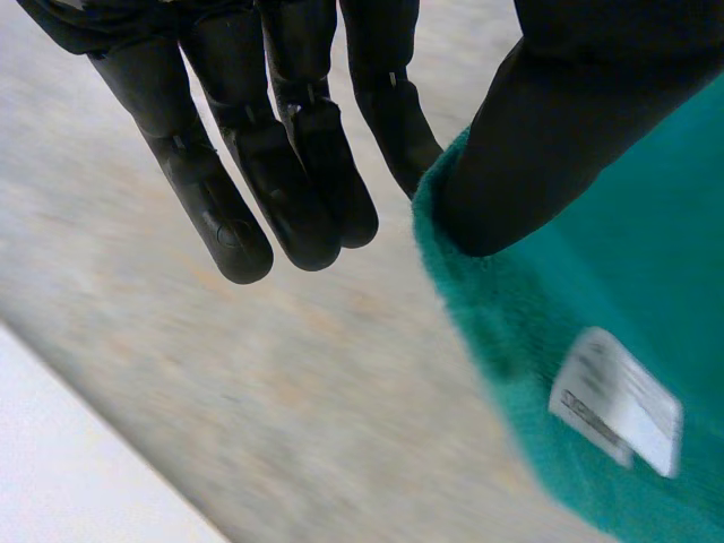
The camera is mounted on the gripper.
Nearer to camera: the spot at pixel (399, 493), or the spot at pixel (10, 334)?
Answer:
The spot at pixel (399, 493).
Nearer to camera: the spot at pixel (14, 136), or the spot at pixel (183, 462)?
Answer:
The spot at pixel (183, 462).
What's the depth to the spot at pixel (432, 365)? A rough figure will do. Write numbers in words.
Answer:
Five hundred thirty-seven millimetres.
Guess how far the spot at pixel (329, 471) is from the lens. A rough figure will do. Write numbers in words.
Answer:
Five hundred twenty-six millimetres.
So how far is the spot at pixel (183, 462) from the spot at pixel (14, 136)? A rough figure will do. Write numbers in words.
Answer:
Five hundred forty-four millimetres.
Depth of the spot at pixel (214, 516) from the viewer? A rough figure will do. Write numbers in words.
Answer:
Five hundred twenty-nine millimetres.
